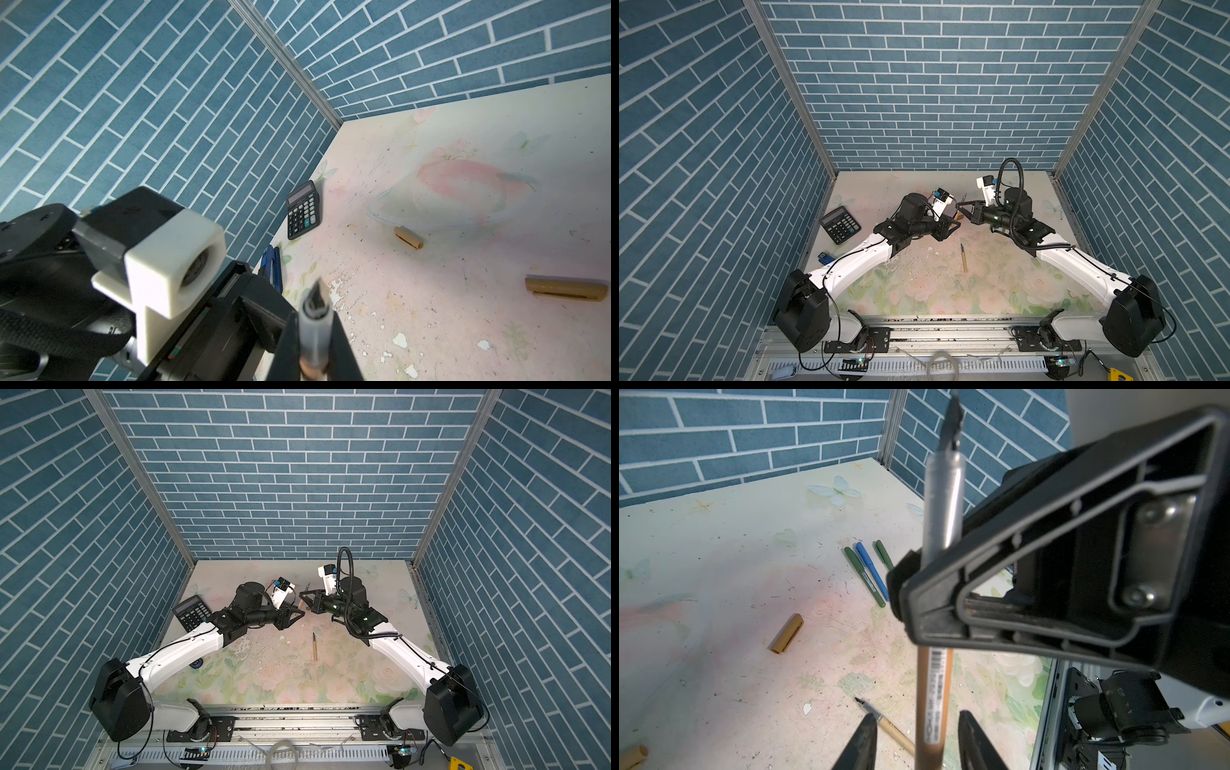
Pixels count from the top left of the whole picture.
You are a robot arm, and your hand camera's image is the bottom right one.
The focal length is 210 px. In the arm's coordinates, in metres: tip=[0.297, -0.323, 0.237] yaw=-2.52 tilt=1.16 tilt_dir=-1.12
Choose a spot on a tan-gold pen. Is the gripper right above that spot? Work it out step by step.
Tan-gold pen: at (931, 695)
Where the gripper would land: (914, 721)
Offset right in the image ≈ 0.000 m
Offset up in the image ≈ 0.005 m
Image right, in the arm's axes = (cos(yaw), sin(yaw)) = (cos(-2.52), sin(-2.52)) = (-0.813, -0.582)
Image up, in the arm's axes = (-sin(yaw), cos(yaw)) = (0.582, -0.813)
Move = offset right × image right + offset up × image up = 0.000 × (-0.813, -0.582) + 0.005 × (0.582, -0.813) = (0.003, -0.004) m
New position = tip + move = (0.297, -0.323) + (0.003, -0.004) = (0.300, -0.327) m
Distance to move = √(0.003² + (-0.004)²) = 0.005 m
Lined up (within 0.02 m)? 0.005 < 0.02, so yes
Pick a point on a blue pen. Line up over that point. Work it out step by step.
Blue pen: at (872, 570)
Where the gripper would land: (914, 721)
Offset right in the image ≈ -0.006 m
Offset up in the image ≈ 0.276 m
Image right, in the arm's axes = (cos(yaw), sin(yaw)) = (cos(-2.52), sin(-2.52)) = (-0.813, -0.582)
Image up, in the arm's axes = (-sin(yaw), cos(yaw)) = (0.582, -0.813)
Move = offset right × image right + offset up × image up = -0.006 × (-0.813, -0.582) + 0.276 × (0.582, -0.813) = (0.166, -0.221) m
New position = tip + move = (0.297, -0.323) + (0.166, -0.221) = (0.463, -0.544) m
Distance to move = √(0.166² + (-0.221)²) = 0.276 m
Already lined up (within 0.02 m)? 0.276 ≥ 0.02, so no
